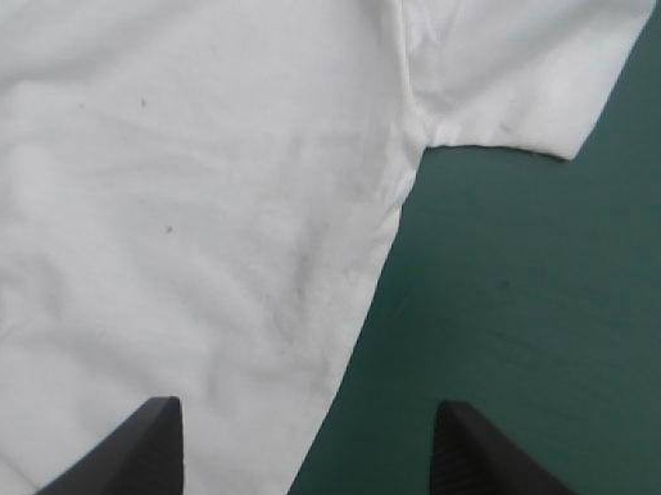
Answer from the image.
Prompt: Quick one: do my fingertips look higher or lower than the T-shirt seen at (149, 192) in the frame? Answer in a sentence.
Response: The fingertips are lower in the frame.

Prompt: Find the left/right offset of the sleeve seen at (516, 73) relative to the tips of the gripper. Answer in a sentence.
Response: I need to move sideways to line up with the sleeve seen at (516, 73), and the move is 8.2cm to the right.

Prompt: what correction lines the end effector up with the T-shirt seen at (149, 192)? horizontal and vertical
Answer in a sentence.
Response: The in-plane displacement between the gripper axis and the T-shirt seen at (149, 192) amounts to 6.3cm to the left and 1.4cm up.

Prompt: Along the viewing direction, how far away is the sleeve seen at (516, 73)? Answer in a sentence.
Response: In this image, the depth of the sleeve seen at (516, 73) is roughly 24.8cm.

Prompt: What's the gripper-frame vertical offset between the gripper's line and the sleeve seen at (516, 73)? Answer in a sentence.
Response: Measured in the wrist cam image, the sleeve seen at (516, 73)'s vertical distance from the end effector's aim line is 6.0cm up.

